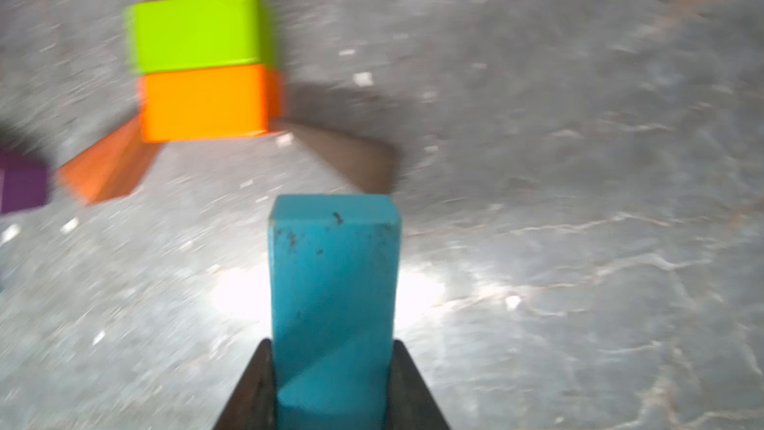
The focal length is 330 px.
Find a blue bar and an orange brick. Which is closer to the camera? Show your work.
Blue bar: at (332, 235), depth ~ 7.2 cm
Orange brick: at (209, 103), depth ~ 15.3 cm
Depths: 7.2 < 15.3
Answer: blue bar
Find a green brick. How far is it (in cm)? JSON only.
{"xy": [213, 30], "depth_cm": 14.9}
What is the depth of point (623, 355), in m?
0.155
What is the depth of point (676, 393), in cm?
15.3
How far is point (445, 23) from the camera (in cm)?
15.6
